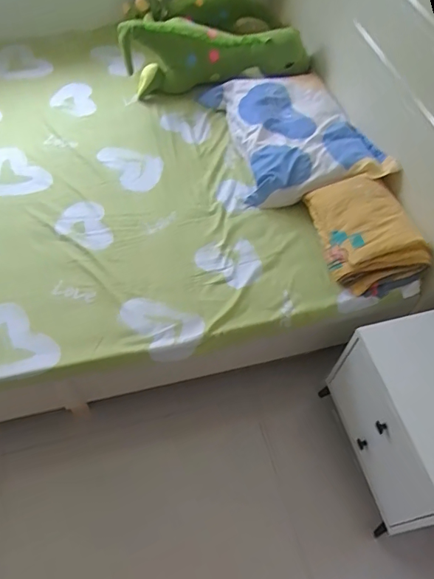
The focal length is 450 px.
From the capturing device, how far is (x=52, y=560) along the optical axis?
138.2 centimetres

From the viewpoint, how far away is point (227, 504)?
1444mm

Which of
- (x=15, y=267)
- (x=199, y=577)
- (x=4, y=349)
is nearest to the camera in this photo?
(x=4, y=349)

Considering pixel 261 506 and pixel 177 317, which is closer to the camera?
pixel 177 317

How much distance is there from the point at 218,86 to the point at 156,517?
1418 millimetres

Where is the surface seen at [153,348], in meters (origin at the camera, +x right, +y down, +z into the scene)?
(-0.155, 0.142, 1.092)

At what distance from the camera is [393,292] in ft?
3.91

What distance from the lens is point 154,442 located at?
4.746 feet

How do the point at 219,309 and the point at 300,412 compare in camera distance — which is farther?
the point at 300,412

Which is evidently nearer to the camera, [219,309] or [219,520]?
[219,309]

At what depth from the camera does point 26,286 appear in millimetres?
1162

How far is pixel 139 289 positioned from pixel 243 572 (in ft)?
3.00

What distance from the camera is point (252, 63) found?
1506mm

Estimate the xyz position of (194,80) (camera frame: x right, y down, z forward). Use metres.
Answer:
(-0.077, -0.717, 1.543)

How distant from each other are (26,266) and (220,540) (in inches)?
39.92

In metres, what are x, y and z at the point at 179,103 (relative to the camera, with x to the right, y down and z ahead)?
(-0.126, -0.626, 1.520)

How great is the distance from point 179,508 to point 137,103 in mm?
1352

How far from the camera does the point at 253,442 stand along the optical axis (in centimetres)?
145.9

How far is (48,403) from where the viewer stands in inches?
48.53

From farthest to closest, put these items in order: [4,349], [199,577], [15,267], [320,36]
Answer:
[320,36]
[199,577]
[15,267]
[4,349]

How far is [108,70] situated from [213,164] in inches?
19.50

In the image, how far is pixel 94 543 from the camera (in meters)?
1.41

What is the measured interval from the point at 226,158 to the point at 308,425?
0.89 metres
